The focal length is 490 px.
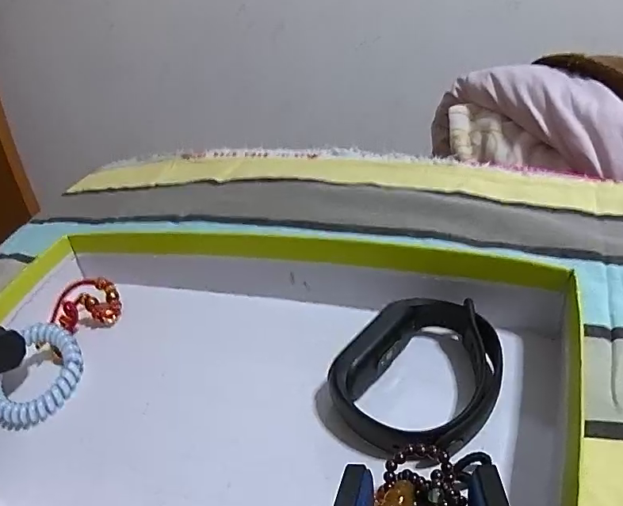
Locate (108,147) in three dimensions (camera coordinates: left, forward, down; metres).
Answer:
(0.565, 1.248, -0.309)

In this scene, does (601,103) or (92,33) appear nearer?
(601,103)

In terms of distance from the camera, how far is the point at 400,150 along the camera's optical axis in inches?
51.88

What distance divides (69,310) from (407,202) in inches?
7.82

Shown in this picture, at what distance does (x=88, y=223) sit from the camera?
0.36 metres

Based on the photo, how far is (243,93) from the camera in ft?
3.96

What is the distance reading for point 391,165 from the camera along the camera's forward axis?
1.080 ft

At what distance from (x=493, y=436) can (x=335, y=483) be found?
5.5 cm

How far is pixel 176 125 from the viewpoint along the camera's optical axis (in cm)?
124.0

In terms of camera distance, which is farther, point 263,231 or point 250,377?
point 263,231

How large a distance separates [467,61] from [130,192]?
1063 millimetres

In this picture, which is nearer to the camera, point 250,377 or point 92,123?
point 250,377

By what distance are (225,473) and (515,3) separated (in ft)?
4.33

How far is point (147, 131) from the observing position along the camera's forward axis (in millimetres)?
1238

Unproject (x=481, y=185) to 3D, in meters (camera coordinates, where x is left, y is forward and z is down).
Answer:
(-0.103, 0.290, -0.045)

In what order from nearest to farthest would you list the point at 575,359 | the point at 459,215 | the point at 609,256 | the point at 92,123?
the point at 575,359 → the point at 609,256 → the point at 459,215 → the point at 92,123

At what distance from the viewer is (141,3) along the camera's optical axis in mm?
1055

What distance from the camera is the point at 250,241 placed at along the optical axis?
0.22 m

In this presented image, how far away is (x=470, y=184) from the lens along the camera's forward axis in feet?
0.96

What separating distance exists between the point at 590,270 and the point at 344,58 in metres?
1.10

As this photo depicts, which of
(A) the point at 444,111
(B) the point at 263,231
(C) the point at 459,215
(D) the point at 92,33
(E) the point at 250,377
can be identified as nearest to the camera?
(E) the point at 250,377

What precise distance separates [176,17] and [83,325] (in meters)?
1.07

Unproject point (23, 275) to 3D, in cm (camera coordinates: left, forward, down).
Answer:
(16.9, 24.8, 0.3)
